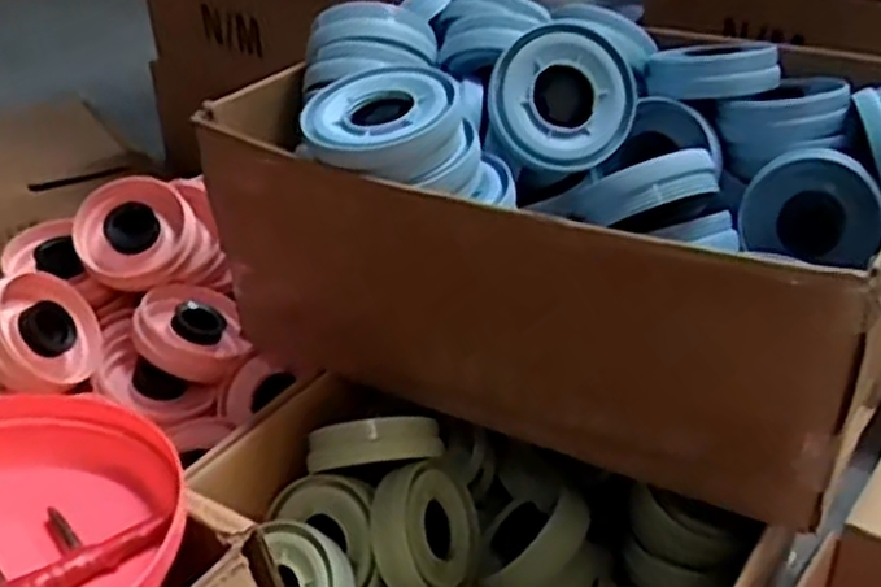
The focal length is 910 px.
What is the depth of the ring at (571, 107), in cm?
85.3
